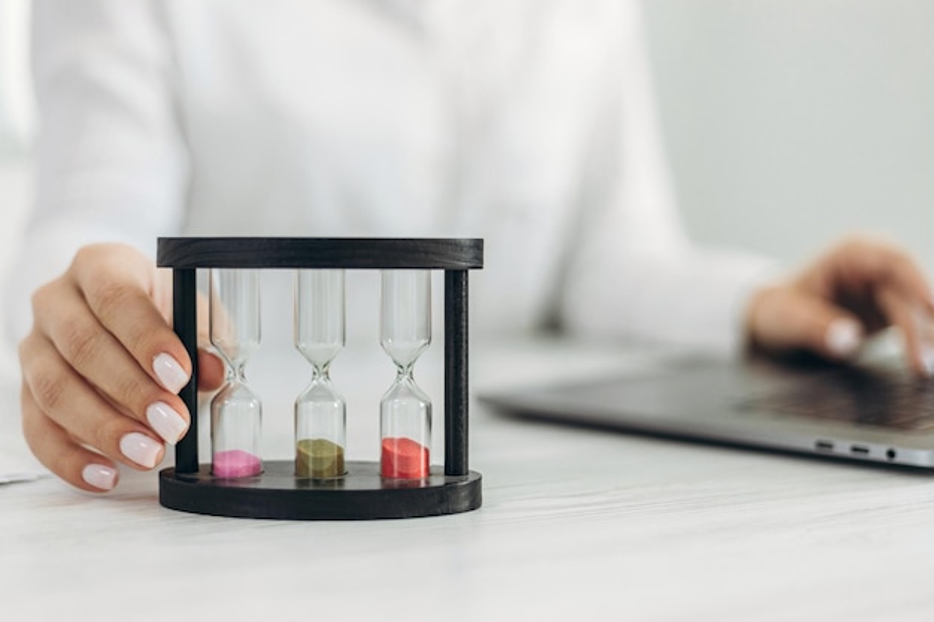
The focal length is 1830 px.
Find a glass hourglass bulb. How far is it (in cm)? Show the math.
Location: (321, 388)
Edge pixels: (320, 270), (320, 478)
Size in pixels = 478 - 270 = 208 px
Physical size ≈ 7.4 cm
Distance from the camera = focal length · physical size / size in pixels = 1830 · 7.4 / 208 = 65.1 cm
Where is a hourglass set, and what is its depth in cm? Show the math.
Location: (321, 399)
Edge pixels: (267, 237), (375, 518)
Size in pixels = √((375 - 267)² + (518 - 237)²) = 301 px
Physical size ≈ 10.6 cm
Distance from the camera = focal length · physical size / size in pixels = 1830 · 10.6 / 301 = 64.4 cm
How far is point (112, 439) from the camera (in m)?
0.664
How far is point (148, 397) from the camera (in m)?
0.652
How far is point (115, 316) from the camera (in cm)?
67.0
